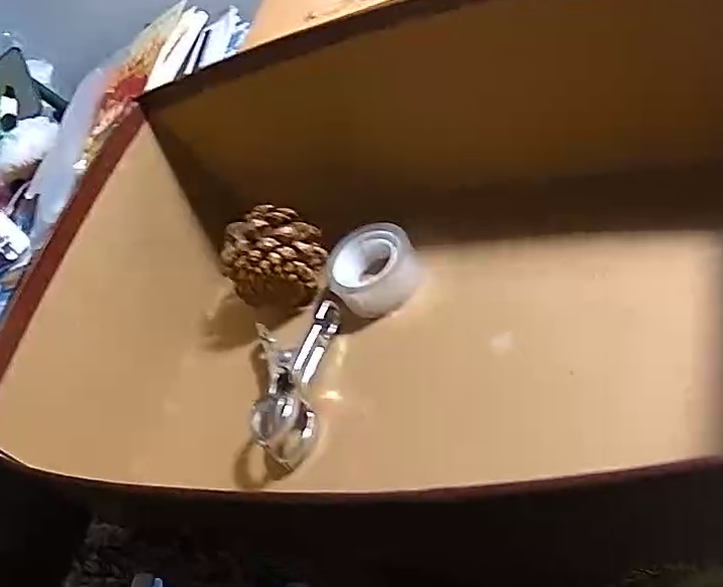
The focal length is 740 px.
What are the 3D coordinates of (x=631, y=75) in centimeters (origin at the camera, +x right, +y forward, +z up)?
(10.9, 27.6, 8.8)

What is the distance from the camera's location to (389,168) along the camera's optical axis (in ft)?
1.192

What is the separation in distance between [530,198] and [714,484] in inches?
8.97

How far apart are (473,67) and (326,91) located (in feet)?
0.233

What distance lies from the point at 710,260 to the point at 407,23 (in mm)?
150

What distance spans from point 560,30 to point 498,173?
0.087m

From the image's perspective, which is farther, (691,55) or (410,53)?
(410,53)

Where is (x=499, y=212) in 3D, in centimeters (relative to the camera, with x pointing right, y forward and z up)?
(6.3, 34.0, 3.8)

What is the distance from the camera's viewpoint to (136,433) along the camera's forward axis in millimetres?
344

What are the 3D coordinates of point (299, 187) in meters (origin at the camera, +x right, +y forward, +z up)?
(-0.032, 0.392, 0.056)

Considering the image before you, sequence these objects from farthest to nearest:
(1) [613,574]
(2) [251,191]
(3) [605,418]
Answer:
(2) [251,191], (3) [605,418], (1) [613,574]

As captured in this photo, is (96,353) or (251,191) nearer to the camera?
(96,353)

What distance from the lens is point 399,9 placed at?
0.289 metres

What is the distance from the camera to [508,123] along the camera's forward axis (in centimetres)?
31.9

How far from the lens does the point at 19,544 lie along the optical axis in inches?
43.51

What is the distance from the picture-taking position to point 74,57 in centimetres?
79.7

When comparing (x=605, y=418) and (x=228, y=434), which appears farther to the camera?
(x=228, y=434)

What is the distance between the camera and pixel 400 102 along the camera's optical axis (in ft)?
1.075

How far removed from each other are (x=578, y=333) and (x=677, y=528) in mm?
149

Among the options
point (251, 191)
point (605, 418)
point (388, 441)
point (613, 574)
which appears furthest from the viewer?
point (251, 191)

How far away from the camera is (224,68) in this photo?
1.111 ft

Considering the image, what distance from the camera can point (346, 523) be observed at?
174 mm

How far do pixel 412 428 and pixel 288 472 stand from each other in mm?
57
